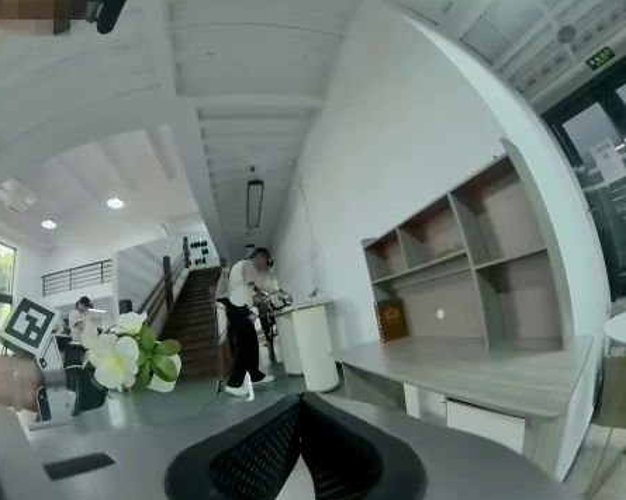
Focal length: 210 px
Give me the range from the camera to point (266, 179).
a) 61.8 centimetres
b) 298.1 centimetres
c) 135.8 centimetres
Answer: b) 298.1 centimetres
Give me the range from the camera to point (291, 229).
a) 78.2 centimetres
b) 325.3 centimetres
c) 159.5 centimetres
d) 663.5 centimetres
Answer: b) 325.3 centimetres
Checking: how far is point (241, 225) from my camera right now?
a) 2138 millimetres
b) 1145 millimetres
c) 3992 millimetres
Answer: c) 3992 millimetres
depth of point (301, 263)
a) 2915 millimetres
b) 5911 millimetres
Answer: a) 2915 millimetres
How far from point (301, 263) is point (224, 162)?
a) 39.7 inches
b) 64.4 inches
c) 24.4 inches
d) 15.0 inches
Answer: b) 64.4 inches
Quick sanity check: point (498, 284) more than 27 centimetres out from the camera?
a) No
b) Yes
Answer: b) Yes
